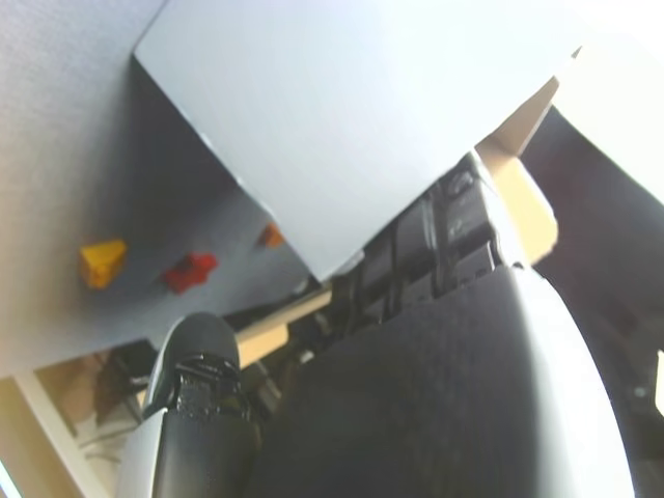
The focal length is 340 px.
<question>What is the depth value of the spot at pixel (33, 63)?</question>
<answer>15.4 centimeters</answer>
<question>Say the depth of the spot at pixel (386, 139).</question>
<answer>14.0 centimeters</answer>
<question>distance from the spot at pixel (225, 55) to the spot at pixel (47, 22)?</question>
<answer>7.7 centimeters</answer>
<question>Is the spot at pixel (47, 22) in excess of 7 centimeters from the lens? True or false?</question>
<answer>True</answer>
